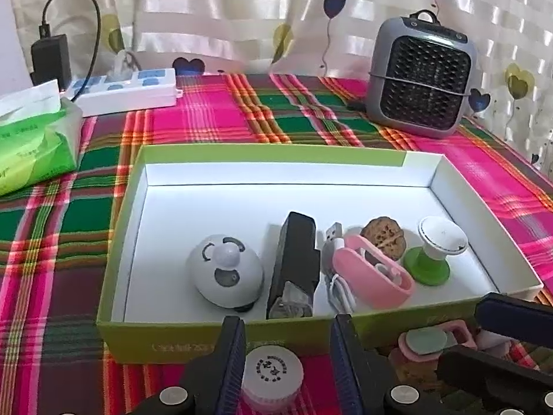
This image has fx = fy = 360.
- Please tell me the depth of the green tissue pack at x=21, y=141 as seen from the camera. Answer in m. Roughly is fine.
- Measured from the camera, the green tissue pack at x=21, y=141 is 0.23 metres away.
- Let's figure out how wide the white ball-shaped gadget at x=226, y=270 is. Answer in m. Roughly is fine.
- Measured across, the white ball-shaped gadget at x=226, y=270 comes to 0.04 metres.
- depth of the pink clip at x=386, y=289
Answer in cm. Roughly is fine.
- The pink clip at x=386, y=289 lies at roughly 18 centimetres from the camera.
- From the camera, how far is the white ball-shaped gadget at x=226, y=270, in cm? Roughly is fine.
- From the lens, the white ball-shaped gadget at x=226, y=270 is about 18 centimetres away.
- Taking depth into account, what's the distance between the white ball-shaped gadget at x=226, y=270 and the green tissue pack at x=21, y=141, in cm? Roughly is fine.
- A straight line from the white ball-shaped gadget at x=226, y=270 to the green tissue pack at x=21, y=141 would be 21 centimetres long.
